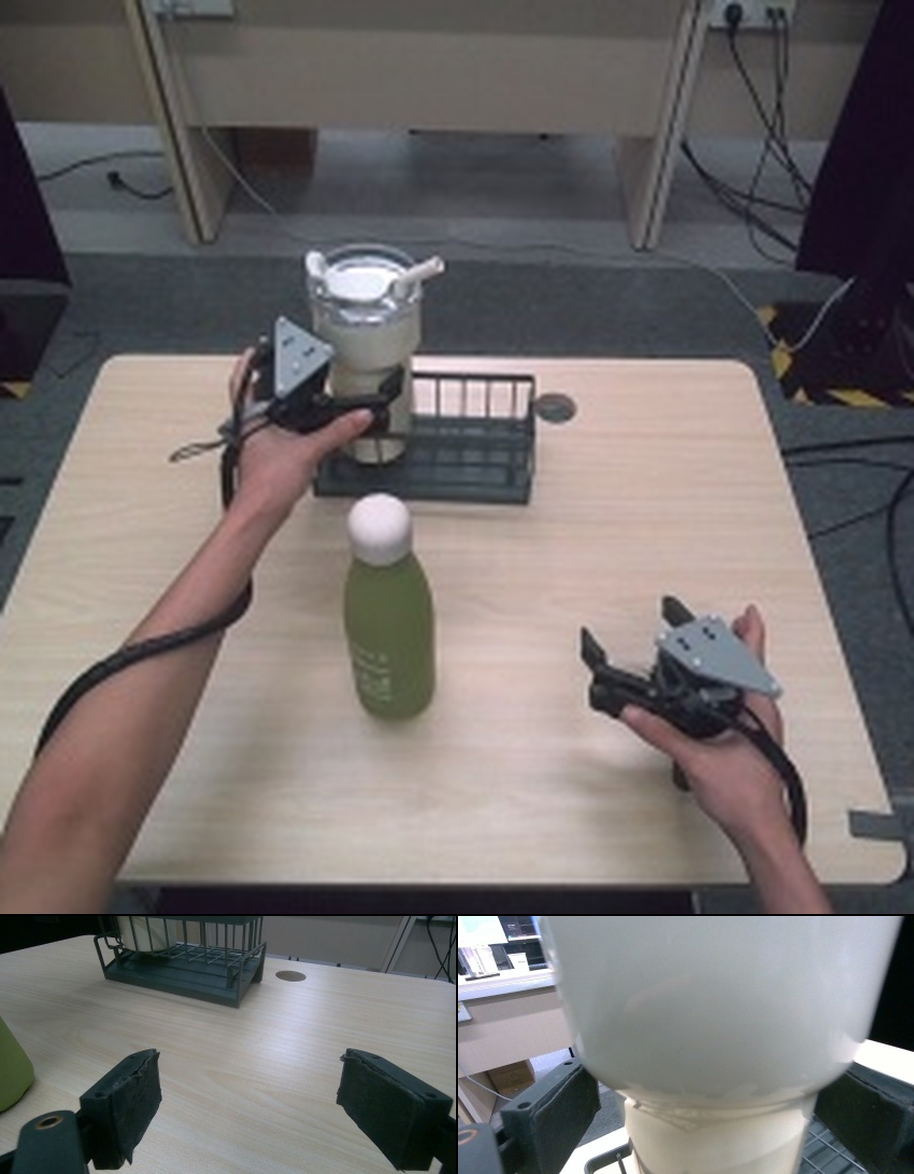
Operator: depth from camera for the rack seen at x=184, y=971
Answer in cm.
Robot: 33.0
Operator: Let me know the depth of the spot at x=178, y=1063. Answer in cm.
Robot: 20.9
Operator: What distance separates the cup seen at x=140, y=932 from the camera, in cm?
Robot: 30.6
Operator: Of the spot at x=277, y=1071 and the spot at x=74, y=965, which is a longer way from the camera?
Robot: spot at x=74, y=965
